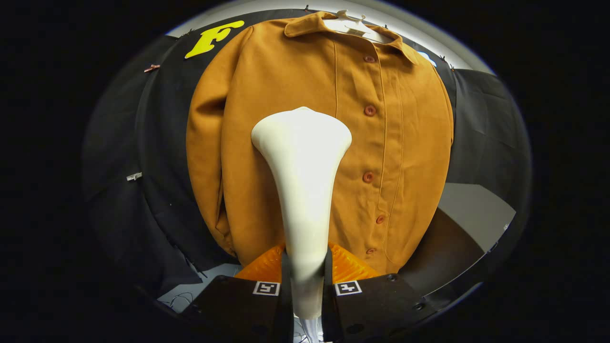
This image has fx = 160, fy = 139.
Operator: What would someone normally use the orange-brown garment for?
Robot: It is normally worn on the upper body as clothing.
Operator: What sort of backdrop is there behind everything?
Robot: Dark black fabric hangs behind everything like a curtain.
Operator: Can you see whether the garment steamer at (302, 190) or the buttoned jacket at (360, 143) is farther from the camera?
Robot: The buttoned jacket
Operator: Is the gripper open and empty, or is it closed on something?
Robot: It is closed around a white object with a flared top.
